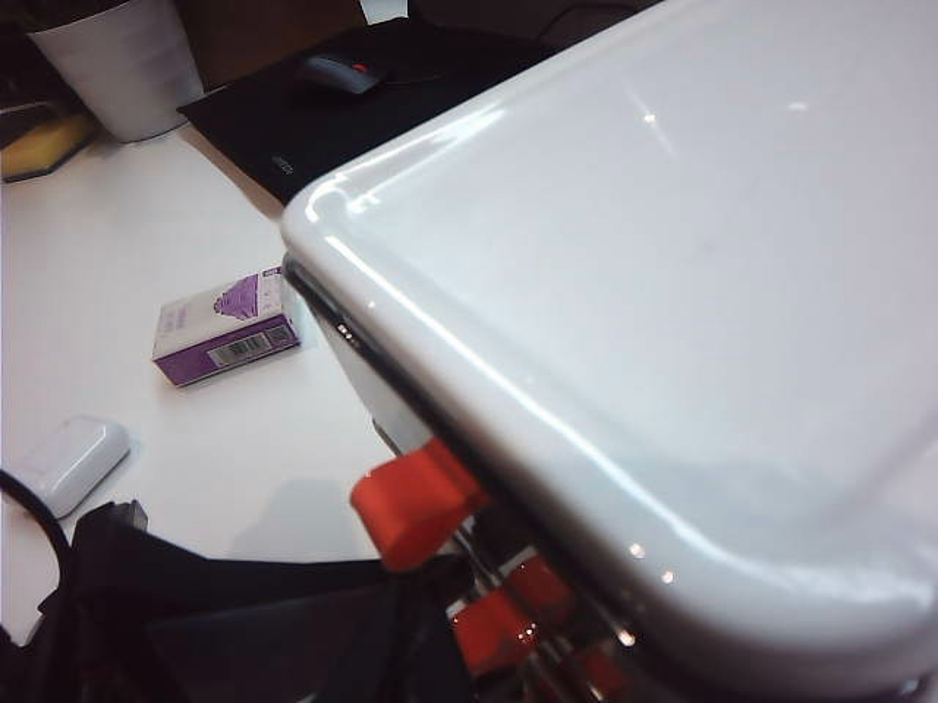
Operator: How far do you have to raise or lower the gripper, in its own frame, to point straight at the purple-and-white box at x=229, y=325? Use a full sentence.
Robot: The gripper's vertical error to the purple-and-white box at x=229, y=325, expressed in its own frame, is 3.9 inches down.
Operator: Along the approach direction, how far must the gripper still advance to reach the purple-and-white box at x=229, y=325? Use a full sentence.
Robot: The fingertips would draw level with the purple-and-white box at x=229, y=325 after a forward move of 9.9 inches.
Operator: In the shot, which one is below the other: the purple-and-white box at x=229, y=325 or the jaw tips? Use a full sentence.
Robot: In the shot, the jaw tips are below the purple-and-white box at x=229, y=325.
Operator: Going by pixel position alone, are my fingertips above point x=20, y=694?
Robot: Yes.
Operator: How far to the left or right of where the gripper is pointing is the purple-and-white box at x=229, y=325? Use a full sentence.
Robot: The lateral offset of the purple-and-white box at x=229, y=325 from the gripper fingertips is 5.2 inches left.
